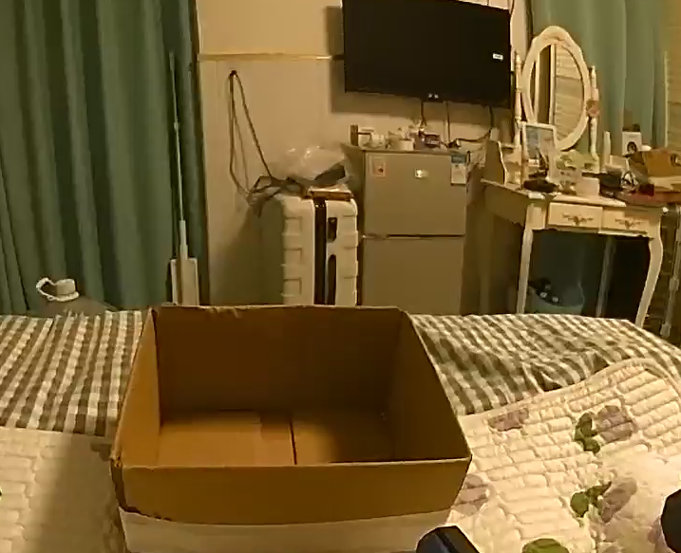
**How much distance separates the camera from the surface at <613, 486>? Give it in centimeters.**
45.1 centimeters.

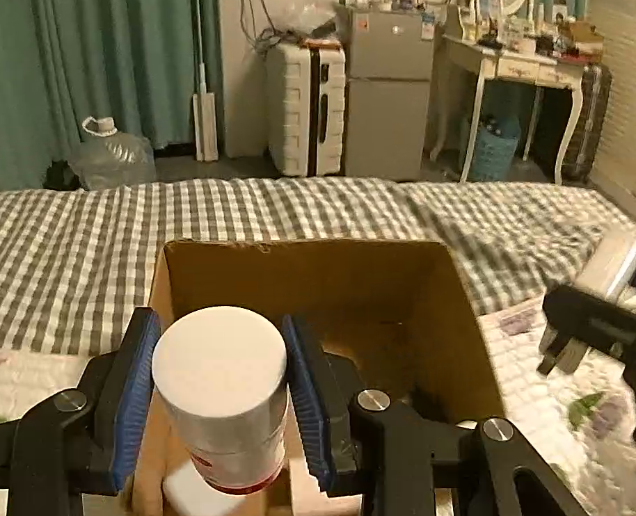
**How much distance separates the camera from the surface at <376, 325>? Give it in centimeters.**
38.6 centimeters.

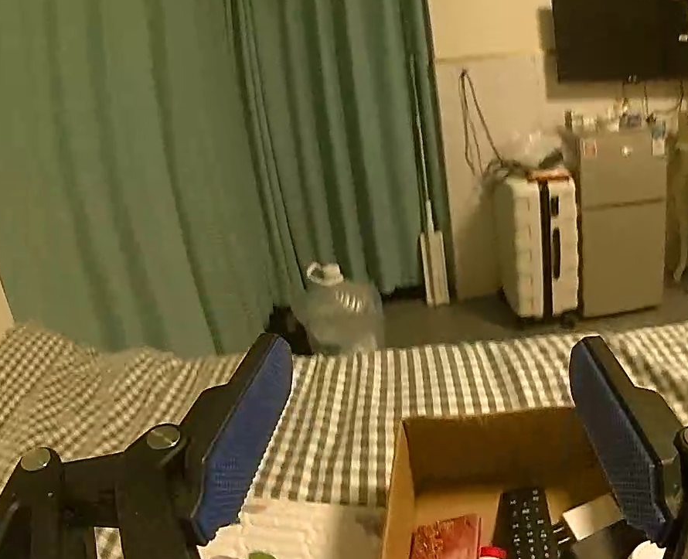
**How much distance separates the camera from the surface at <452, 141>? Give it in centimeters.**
207.9 centimeters.

